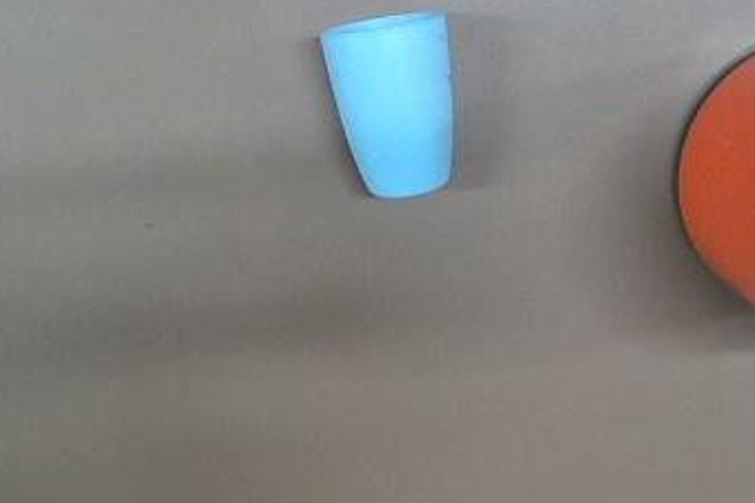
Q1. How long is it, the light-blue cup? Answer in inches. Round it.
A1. 4

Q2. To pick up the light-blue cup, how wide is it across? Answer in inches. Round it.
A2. 3

